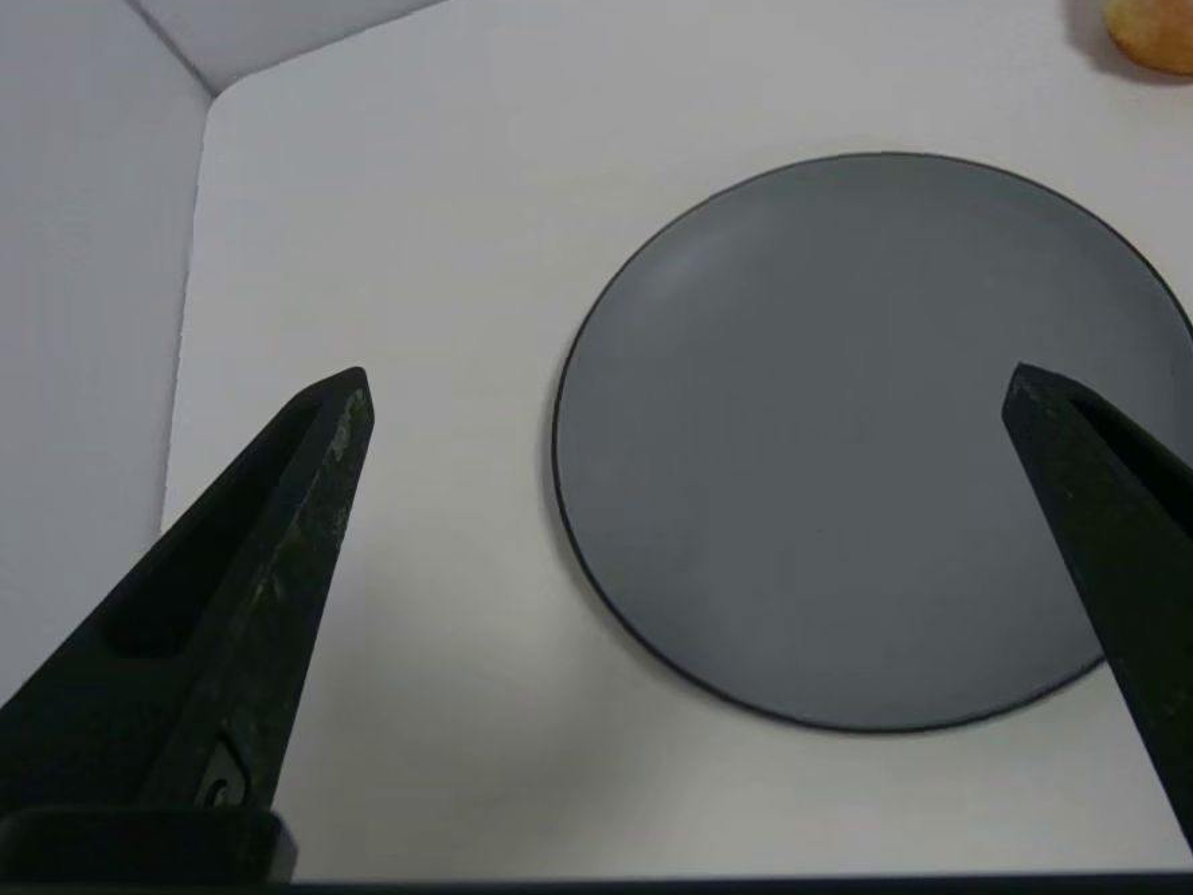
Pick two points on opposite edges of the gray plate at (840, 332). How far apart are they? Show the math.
Physical span ≈ 22.3 cm
Edge pixels: (719, 696), (1026, 180)
Span in pixels = √((1026 - 719)² + (696 - 180)²) = 600 px
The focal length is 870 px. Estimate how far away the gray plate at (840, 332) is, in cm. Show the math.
Distance from the camera = focal length × physical span / span in pixels = 870 × 22.3 / 600 = 32.3 cm
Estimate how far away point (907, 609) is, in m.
0.286
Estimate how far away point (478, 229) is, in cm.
43.0
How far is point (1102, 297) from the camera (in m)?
0.306
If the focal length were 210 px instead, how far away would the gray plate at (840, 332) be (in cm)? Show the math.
Distance from the camera = focal length × physical span / span in pixels = 210 × 22.3 / 600 = 7.8 cm
